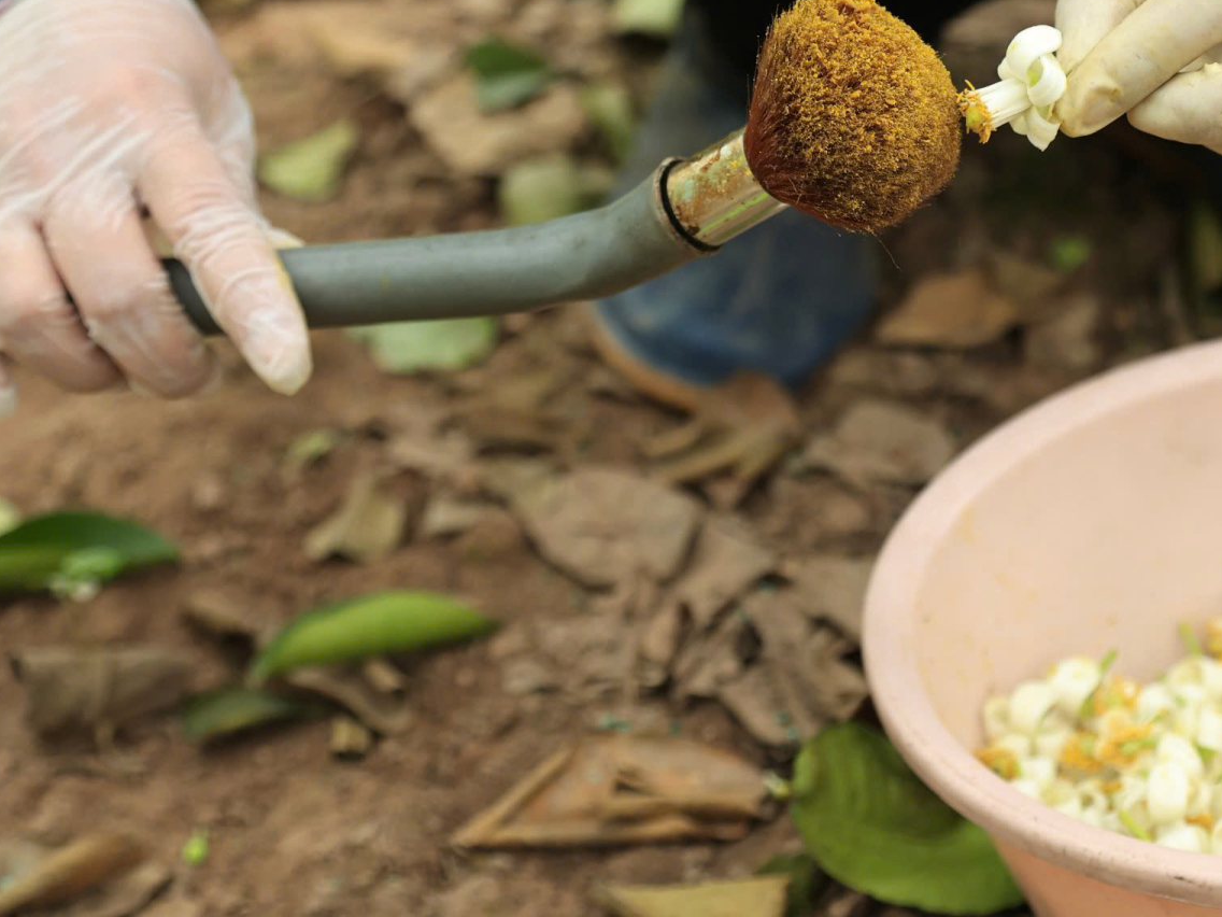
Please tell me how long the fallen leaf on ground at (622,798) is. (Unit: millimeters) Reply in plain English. The actual length of the fallen leaf on ground at (622,798) is close to 106 millimetres.
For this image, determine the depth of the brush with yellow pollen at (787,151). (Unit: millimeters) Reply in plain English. The distance from the camera to the brush with yellow pollen at (787,151) is 654 millimetres.
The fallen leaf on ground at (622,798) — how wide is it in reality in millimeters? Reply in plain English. Width-wise, the fallen leaf on ground at (622,798) comes in at 37 millimetres.
